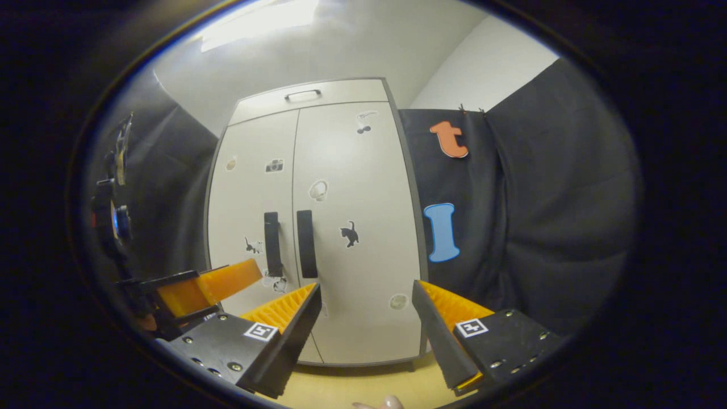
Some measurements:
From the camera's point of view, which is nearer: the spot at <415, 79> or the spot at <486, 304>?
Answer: The spot at <486, 304>.
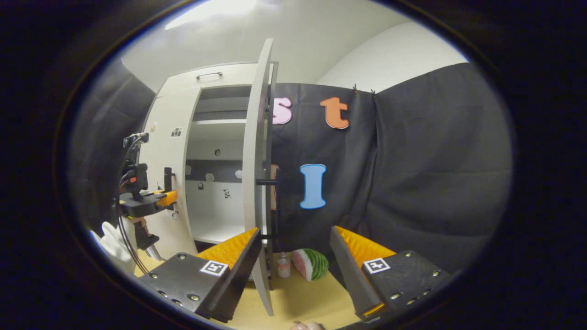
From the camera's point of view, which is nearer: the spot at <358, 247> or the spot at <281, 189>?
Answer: The spot at <358, 247>.
